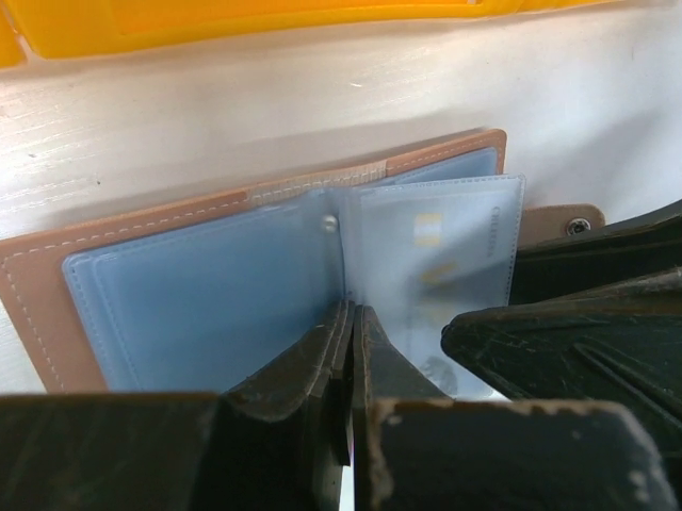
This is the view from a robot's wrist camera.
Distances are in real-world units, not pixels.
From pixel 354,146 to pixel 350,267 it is 4.3 cm.
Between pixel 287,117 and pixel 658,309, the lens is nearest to pixel 658,309.
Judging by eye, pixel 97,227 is 12.4 cm from the camera.
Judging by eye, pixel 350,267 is 14.4 cm from the camera.
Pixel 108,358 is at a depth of 13.4 cm.
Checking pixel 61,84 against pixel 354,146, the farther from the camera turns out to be pixel 354,146.
